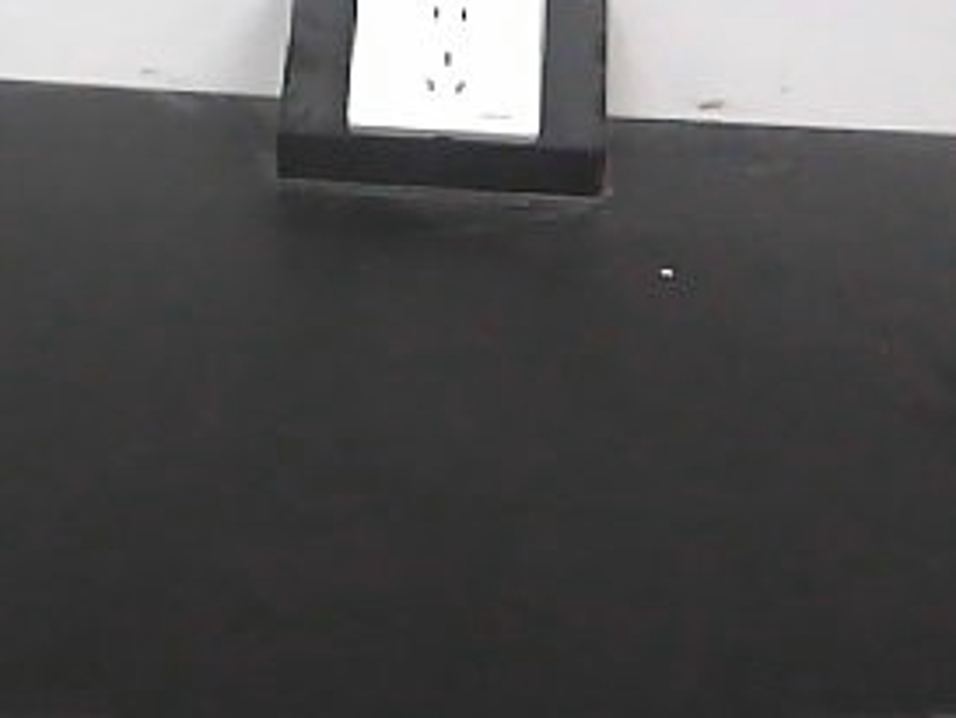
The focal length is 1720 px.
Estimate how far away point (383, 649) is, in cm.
51.9
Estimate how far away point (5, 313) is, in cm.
66.9
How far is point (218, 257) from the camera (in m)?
0.717
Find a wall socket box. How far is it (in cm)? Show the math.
Position in the image: (432, 78)
Opposite edges: (285, 71), (603, 88)
Apparent size = √((603 − 285)² + (88 − 71)²) = 318 px
Physical size ≈ 14.4 cm
Depth = focal length × physical size / apparent size = 1720 × 14.4 / 318 = 77.9 cm
